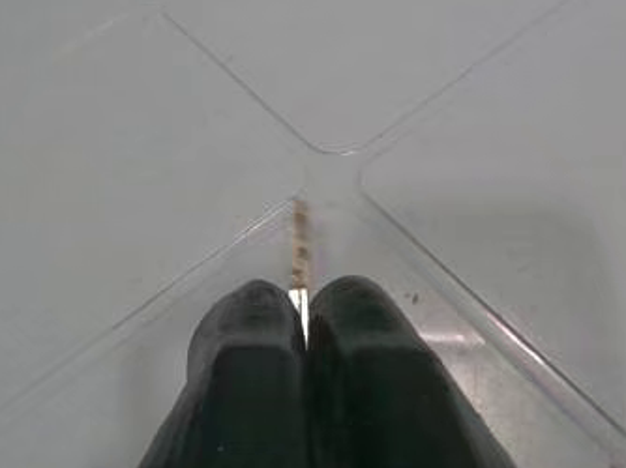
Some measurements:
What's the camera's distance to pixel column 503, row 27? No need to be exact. About 8 inches.
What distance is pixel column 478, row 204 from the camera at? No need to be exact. About 6 inches.
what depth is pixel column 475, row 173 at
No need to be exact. About 7 inches.
